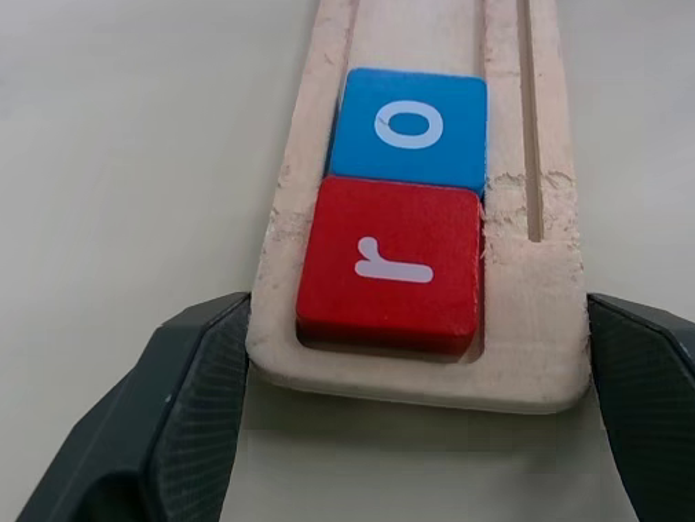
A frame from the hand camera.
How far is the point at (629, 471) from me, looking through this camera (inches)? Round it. Its depth is about 3 in.
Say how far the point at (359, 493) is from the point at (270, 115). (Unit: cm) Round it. Straight line: 9 cm.
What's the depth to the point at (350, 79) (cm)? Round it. About 12 cm from the camera.
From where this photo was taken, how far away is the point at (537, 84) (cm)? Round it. About 12 cm from the camera.
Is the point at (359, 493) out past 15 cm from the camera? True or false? False.
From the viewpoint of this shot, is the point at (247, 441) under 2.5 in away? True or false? False.
